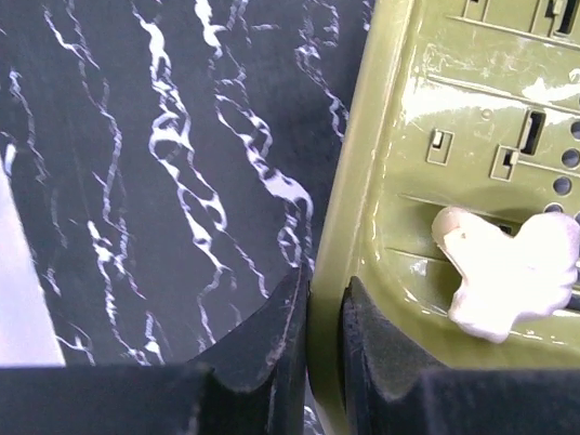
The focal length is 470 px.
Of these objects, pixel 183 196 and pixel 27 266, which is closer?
pixel 183 196

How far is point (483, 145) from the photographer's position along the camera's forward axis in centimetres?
24.0

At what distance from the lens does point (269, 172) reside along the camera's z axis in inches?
11.33

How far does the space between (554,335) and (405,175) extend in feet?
0.41

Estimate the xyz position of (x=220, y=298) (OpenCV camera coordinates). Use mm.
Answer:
(-44, 52, 307)

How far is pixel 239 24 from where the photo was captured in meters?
0.28

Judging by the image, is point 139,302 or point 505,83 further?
point 139,302

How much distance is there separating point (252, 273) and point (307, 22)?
0.15 metres

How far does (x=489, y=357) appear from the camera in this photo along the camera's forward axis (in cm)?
23.3

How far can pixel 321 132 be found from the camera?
0.28 m

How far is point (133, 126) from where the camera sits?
0.30 meters

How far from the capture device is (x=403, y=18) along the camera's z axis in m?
0.12

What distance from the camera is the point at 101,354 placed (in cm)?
32.8

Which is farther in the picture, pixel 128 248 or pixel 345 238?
pixel 128 248

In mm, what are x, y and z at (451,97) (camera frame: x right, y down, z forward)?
(85, -63, 240)

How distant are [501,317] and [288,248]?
13.1 cm

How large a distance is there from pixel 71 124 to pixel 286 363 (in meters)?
0.27

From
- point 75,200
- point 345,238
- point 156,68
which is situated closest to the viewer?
point 345,238

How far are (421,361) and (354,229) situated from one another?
4.9cm

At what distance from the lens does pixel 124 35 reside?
28.7cm

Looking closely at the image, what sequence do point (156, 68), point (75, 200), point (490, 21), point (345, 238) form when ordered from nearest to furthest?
point (345, 238) → point (490, 21) → point (156, 68) → point (75, 200)

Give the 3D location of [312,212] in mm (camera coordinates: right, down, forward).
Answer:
(14, -3, 288)
